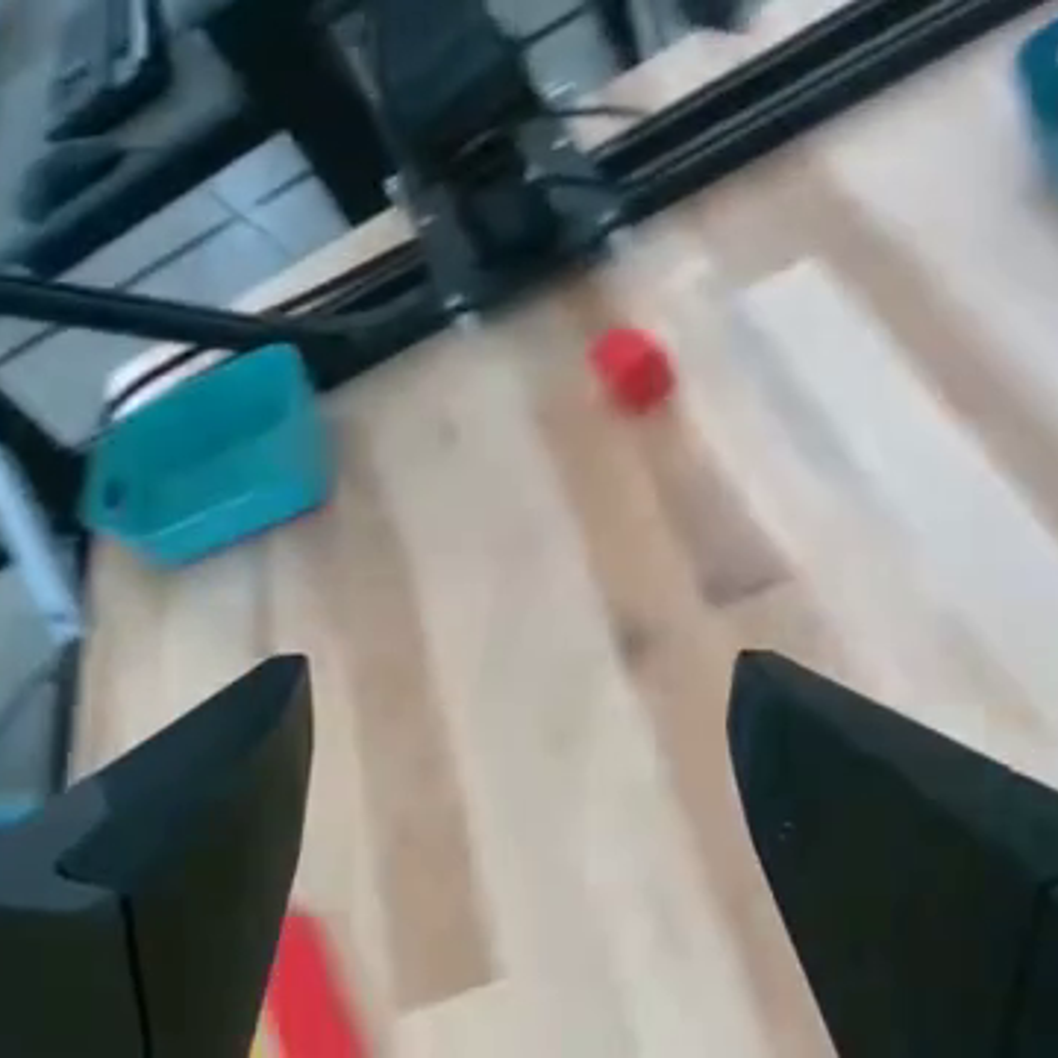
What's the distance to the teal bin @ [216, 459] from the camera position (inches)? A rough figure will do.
About 27 in.
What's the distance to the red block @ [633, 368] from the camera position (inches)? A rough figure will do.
About 19 in.
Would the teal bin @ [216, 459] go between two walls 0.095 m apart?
Nope.
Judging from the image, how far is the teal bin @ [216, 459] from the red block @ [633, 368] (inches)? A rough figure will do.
About 13 in.
